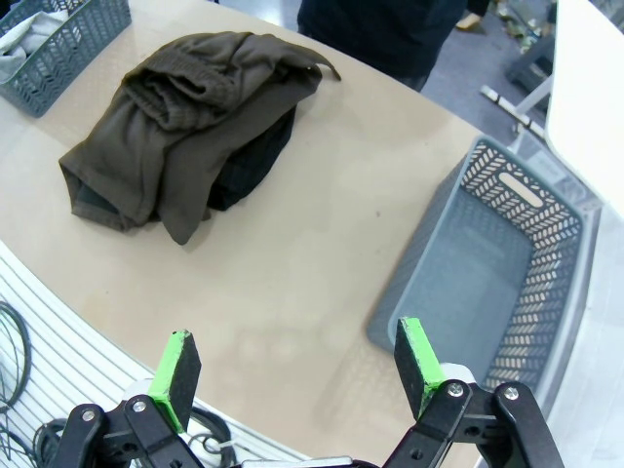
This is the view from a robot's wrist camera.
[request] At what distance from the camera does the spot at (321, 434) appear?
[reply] 41.6 cm.
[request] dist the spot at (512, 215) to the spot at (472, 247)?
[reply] 9.3 cm.
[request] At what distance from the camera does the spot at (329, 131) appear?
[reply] 53.2 cm.
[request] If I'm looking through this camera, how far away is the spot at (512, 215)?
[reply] 51.0 cm.
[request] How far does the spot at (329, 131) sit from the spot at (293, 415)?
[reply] 41.3 cm.
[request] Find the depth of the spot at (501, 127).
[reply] 171.2 cm.
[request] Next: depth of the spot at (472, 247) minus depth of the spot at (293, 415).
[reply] 8.7 cm.
